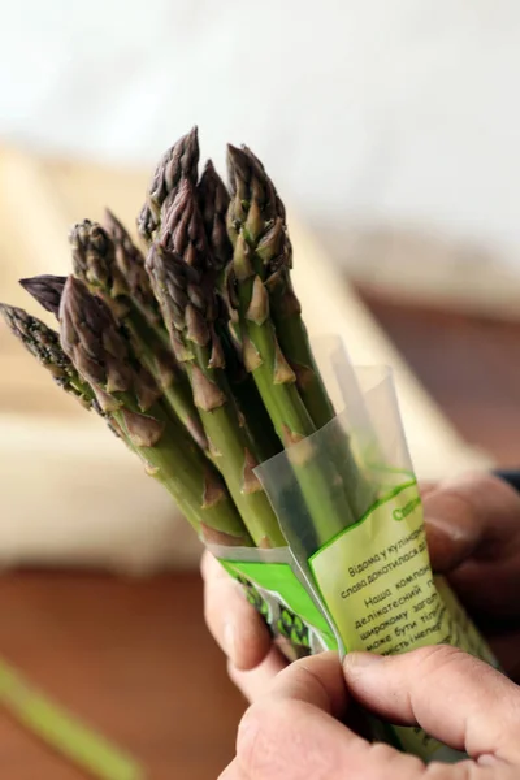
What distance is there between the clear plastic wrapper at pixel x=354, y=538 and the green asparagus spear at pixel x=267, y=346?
56mm
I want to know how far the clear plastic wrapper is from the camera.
339mm
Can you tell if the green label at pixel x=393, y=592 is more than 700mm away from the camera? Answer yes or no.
No
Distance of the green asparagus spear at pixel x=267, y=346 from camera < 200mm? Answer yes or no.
No
